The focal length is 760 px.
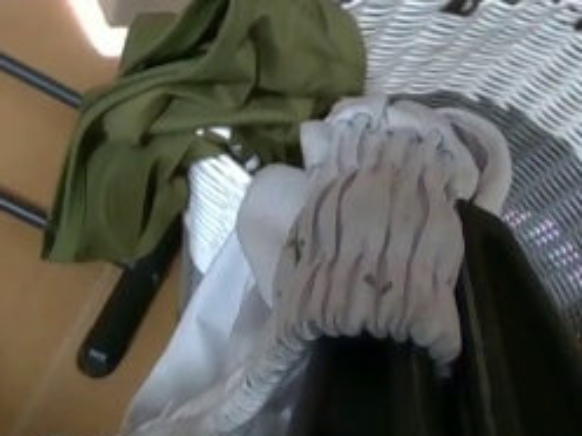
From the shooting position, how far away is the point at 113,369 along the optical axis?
76.1 cm

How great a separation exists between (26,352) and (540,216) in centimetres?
52.3

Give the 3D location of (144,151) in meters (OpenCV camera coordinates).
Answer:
(-0.081, -0.037, 0.440)

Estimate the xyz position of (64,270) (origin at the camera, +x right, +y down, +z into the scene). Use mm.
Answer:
(-225, 54, 790)

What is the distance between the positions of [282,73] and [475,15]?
23.2 cm

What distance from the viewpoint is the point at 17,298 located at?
0.764 metres

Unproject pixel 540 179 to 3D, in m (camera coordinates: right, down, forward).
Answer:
(0.252, -0.039, 0.745)

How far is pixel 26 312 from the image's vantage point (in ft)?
2.499

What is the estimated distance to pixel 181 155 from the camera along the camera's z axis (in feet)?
1.432

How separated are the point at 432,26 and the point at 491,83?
13.3cm

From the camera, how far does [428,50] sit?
0.603 metres

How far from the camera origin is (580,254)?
74.8 centimetres

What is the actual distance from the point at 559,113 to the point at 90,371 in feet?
1.674

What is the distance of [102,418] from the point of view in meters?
0.745

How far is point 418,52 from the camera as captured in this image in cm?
60.2

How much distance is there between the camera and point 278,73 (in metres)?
0.405
